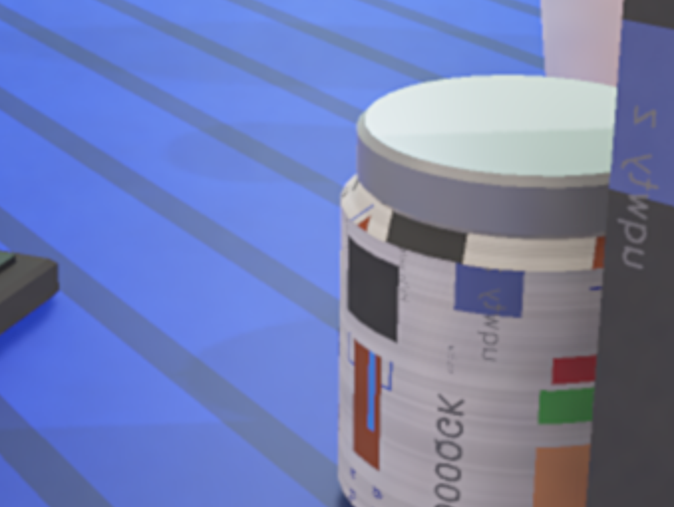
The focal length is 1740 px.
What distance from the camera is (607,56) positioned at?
646mm

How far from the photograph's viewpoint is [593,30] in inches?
25.34

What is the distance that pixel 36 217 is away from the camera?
0.624 metres

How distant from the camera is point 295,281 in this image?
57.3 cm

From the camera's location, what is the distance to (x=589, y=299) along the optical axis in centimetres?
38.1

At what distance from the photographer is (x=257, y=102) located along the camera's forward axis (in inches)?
29.78

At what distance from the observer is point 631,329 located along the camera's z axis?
305mm

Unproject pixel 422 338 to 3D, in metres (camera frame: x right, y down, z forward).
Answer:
(0.019, 0.019, 0.392)

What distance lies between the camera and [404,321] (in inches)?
15.51

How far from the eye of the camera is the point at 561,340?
38.4 cm
